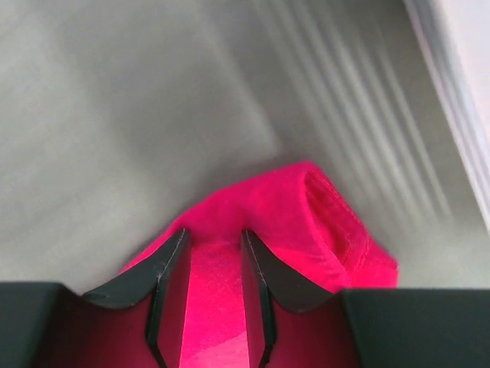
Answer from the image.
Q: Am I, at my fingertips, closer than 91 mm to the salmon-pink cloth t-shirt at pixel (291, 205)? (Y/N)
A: Y
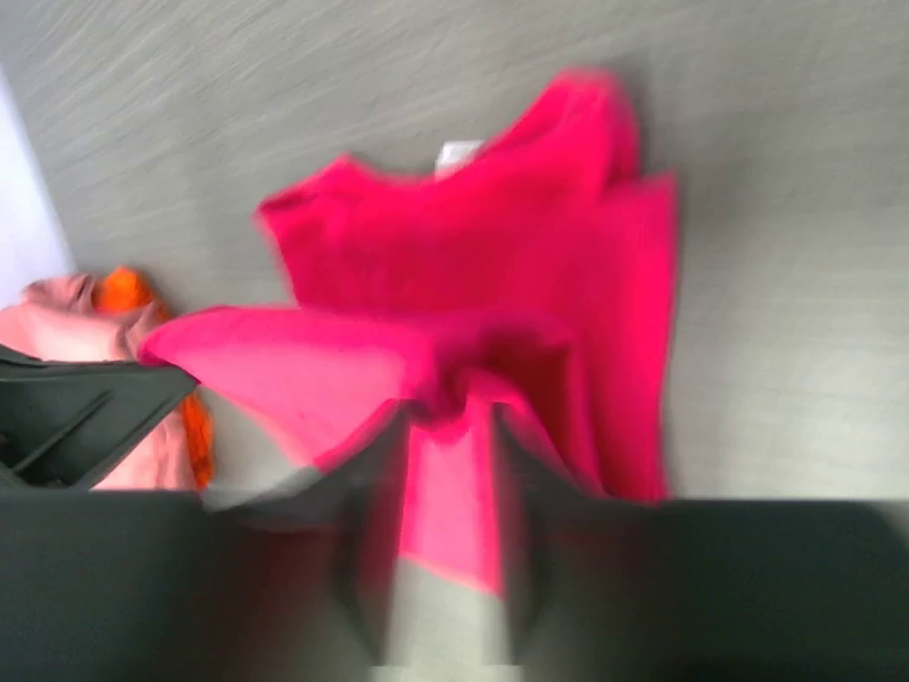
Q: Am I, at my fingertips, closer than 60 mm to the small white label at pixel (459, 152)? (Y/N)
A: N
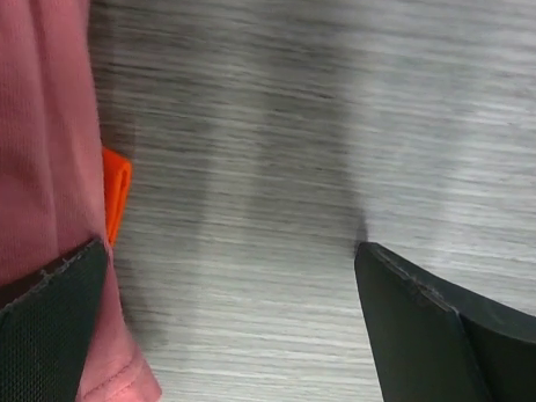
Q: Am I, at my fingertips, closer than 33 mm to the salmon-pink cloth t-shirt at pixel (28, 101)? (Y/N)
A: N
